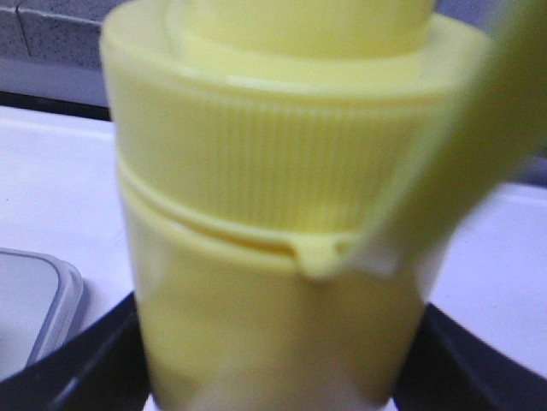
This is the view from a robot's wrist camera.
Q1. I'd like the distance from the camera to point (59, 390). Answer in a sentence.
A1. The distance between the lens and point (59, 390) is 6.6 centimetres.

Q2. depth from camera for point (91, 93)
Answer in a sentence.
A2. Along the camera's viewing axis, point (91, 93) is 36.7 centimetres out.

Q3. Identify the one closer to the camera: point (507, 225) or point (528, 378). Answer in a sentence.
A3. In the comparison between point (507, 225) and point (528, 378), the closer to the camera is point (528, 378).

Q4. Next: point (450, 307) or point (383, 377), which is closer to the camera? Answer in a sentence.
A4. Weighing point (450, 307) against point (383, 377) for camera distance, the nearer is point (383, 377).

Q5. Camera-to-point (530, 296) range? Answer in a sentence.
A5. The image puts point (530, 296) at a depth of 33.8 centimetres.

Q6. Please estimate how far point (450, 307) lies from point (91, 93). Answer in a sentence.
A6. distance from point (450, 307) to point (91, 93) is roughly 34.2 centimetres

